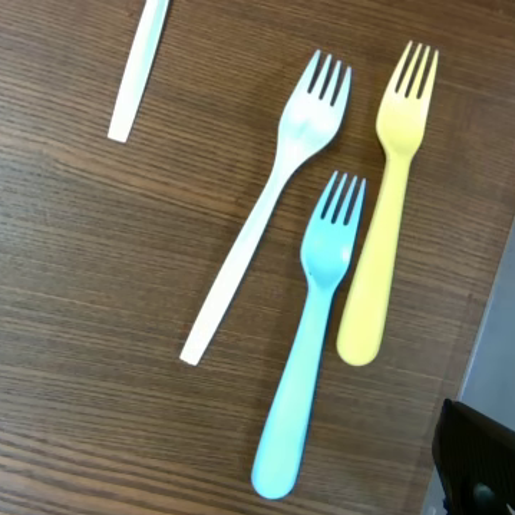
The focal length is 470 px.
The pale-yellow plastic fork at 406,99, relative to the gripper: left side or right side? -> Right
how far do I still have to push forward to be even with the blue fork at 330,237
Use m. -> Approximately 0.139 metres
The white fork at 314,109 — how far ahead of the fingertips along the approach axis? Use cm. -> Approximately 15.8 centimetres
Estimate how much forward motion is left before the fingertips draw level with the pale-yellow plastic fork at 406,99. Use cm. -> Approximately 17.4 centimetres
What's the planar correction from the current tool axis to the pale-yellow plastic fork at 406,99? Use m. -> Right by 0.097 metres / up by 0.042 metres
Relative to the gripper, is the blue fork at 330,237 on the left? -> No
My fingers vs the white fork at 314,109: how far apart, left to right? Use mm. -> Right by 48 millimetres
